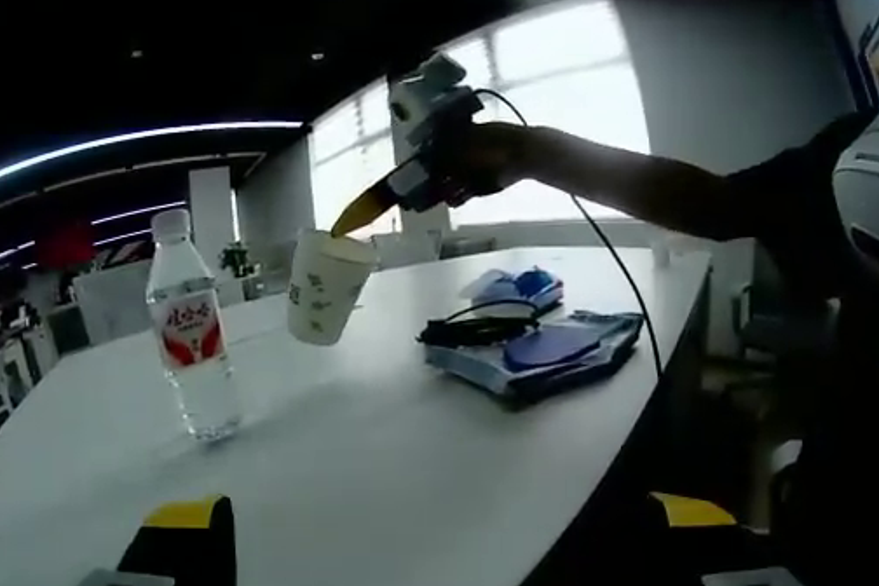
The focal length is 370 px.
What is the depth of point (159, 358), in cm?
50.6
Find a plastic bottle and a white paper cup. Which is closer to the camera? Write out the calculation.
Plastic bottle: at (183, 306), depth ≈ 21.1 cm
White paper cup: at (332, 269), depth ≈ 27.1 cm
Comparison: 21.1 < 27.1
Answer: plastic bottle
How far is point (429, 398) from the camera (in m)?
0.295
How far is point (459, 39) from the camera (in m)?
2.575
